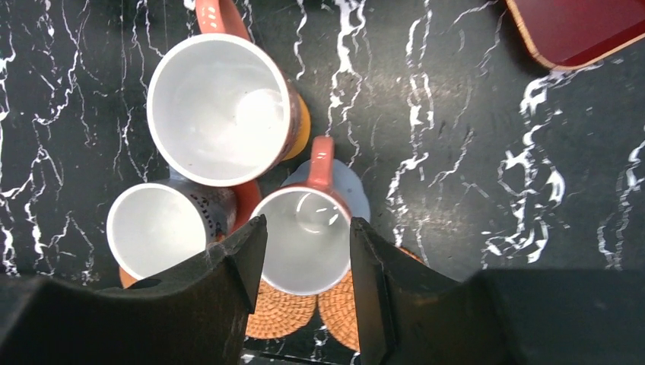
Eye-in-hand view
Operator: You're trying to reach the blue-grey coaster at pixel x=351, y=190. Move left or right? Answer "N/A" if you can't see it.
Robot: Right, no doubt.
